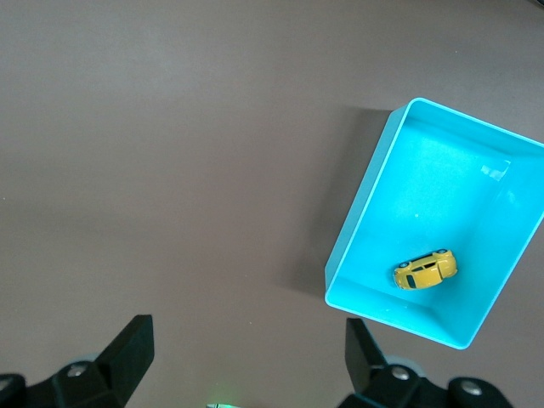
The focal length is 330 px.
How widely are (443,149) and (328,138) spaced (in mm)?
191

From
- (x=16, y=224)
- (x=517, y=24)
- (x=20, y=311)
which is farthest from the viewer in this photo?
(x=20, y=311)

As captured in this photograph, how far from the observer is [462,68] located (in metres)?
0.51

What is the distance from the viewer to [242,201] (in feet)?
1.88

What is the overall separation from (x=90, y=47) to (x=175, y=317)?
0.49 metres

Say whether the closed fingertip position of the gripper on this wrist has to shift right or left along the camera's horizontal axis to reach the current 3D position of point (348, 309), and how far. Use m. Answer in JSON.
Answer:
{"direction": "right", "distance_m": 0.122}

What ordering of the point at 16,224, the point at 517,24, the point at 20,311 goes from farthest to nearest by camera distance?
1. the point at 20,311
2. the point at 16,224
3. the point at 517,24

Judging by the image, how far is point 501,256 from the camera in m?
0.49

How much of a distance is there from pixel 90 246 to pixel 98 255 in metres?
0.02

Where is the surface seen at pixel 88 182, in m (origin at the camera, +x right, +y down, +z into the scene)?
(-0.325, -0.040, 0.573)

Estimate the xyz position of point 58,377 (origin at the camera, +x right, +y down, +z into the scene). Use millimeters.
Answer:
(-68, 54, 102)

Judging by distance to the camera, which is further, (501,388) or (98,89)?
(501,388)

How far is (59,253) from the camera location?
60.5cm

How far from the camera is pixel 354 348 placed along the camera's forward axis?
129 millimetres

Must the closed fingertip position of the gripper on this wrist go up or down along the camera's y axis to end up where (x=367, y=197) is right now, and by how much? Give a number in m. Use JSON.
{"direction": "up", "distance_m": 0.071}

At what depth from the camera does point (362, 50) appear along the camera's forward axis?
511 mm

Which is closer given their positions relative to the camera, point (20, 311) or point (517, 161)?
point (517, 161)

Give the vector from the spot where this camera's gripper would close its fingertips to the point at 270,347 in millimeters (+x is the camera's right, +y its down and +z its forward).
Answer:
(4, 216, 472)

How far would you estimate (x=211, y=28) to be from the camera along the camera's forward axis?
51.1cm

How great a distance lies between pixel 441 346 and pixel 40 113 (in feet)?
2.74

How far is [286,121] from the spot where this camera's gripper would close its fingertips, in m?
0.42

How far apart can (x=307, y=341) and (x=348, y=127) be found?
1.328 feet

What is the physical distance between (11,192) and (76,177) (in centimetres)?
12.5

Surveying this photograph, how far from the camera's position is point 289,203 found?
0.57 metres

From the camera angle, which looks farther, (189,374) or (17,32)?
(189,374)

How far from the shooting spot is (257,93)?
531 mm

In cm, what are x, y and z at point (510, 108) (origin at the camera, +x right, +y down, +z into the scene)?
(38.0, -15.6, 52.3)
